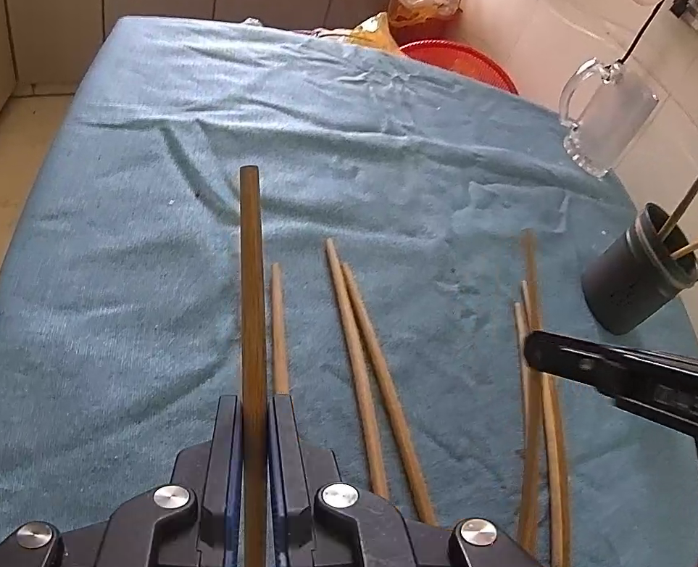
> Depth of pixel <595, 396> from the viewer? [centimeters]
It's 31.7 centimeters away.
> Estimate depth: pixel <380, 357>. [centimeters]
Maybe 25.9 centimeters.
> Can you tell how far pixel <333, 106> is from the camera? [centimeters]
Around 40.4 centimeters.
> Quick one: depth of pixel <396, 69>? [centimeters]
I'd estimate 50.2 centimeters.
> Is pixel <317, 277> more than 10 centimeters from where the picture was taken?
yes
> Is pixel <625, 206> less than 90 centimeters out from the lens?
yes
